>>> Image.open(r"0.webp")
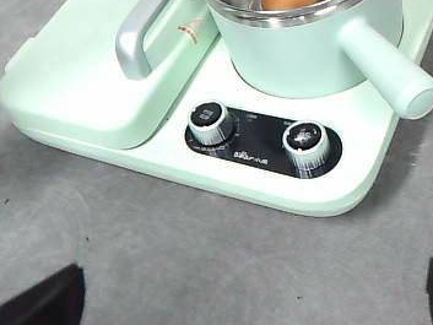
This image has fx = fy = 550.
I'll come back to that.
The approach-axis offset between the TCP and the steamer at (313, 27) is 29.0 centimetres.
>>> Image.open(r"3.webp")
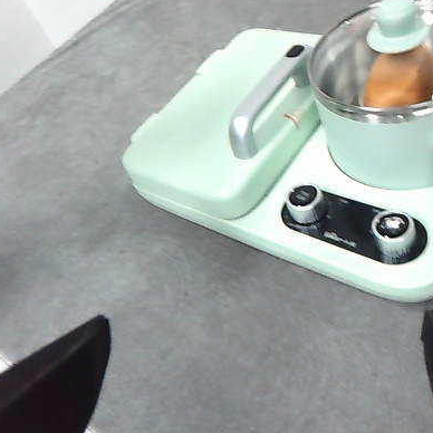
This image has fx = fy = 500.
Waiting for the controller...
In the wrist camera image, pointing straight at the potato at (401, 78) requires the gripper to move up.
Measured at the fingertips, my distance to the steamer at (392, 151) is 31.3 centimetres.
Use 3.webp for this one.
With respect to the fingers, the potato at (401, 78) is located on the right.
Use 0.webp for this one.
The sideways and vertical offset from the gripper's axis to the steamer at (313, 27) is 4.1 centimetres right and 1.0 centimetres up.
